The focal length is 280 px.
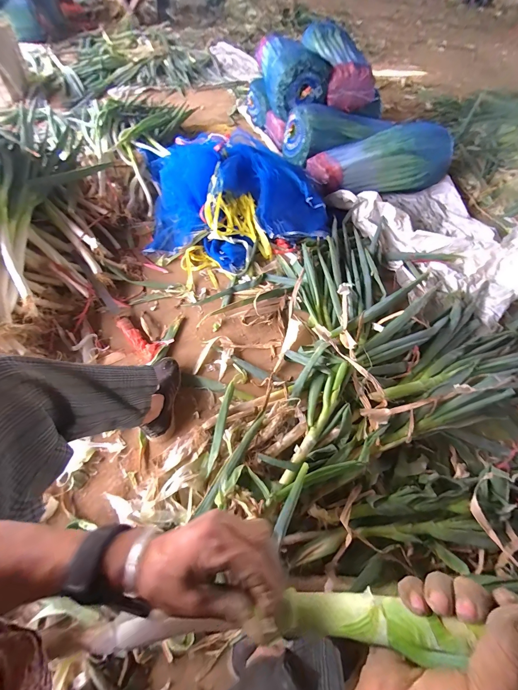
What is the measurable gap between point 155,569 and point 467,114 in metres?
2.626

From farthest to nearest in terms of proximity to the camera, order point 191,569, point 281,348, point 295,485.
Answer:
point 281,348, point 295,485, point 191,569

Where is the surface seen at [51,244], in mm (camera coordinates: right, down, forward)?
(-700, -337, 940)

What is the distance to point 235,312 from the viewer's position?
987 mm

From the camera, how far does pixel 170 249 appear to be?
113.1 centimetres

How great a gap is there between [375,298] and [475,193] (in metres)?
1.038

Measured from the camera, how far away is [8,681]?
0.914 feet

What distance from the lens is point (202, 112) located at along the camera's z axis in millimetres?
1844

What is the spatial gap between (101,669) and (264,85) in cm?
256.3

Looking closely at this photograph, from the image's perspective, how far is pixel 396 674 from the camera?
0.574ft

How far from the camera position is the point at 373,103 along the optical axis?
1.567 meters

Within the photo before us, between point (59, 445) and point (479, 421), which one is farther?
point (479, 421)

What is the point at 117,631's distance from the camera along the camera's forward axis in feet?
0.965

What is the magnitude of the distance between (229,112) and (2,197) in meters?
1.774

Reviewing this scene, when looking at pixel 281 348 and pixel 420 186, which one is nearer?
pixel 281 348

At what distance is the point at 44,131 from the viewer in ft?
4.279

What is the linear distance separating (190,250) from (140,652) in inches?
43.03

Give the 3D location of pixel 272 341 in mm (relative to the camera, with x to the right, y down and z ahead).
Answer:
(44, -13, 932)

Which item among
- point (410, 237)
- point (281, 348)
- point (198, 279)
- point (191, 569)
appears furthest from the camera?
point (410, 237)

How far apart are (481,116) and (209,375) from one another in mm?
2292

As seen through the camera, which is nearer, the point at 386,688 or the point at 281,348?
the point at 386,688

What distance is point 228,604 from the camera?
206 millimetres

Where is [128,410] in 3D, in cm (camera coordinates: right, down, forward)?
(-28.3, 14.1, 60.4)
